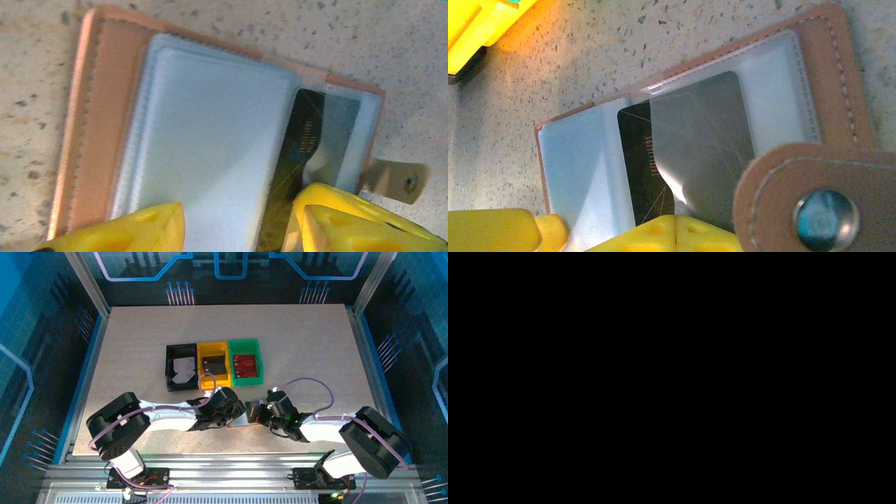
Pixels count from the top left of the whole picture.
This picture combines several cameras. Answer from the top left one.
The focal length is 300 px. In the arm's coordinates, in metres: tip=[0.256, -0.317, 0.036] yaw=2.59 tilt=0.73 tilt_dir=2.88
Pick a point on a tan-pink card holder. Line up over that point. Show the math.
Tan-pink card holder: pixel (106, 79)
Where the gripper would land: (213, 198)
Error right in the picture ≈ -0.028 m
Error up in the picture ≈ 0.044 m
Picture right, in the arm's axes = (cos(yaw), sin(yaw)) = (cos(2.59), sin(2.59)) = (-0.852, 0.524)
Picture up, in the arm's axes = (-sin(yaw), cos(yaw)) = (-0.524, -0.852)
Move = error right × picture right + error up × picture up = -0.028 × (-0.852, 0.524) + 0.044 × (-0.524, -0.852) = (0.001, -0.052) m
Goal = tip + move = (0.256, -0.317) + (0.001, -0.052) = (0.257, -0.369) m
Length of the move = √(0.001² + (-0.052)²) = 0.052 m
Lined up already (within 0.02 m)? 0.052 ≥ 0.02, so no
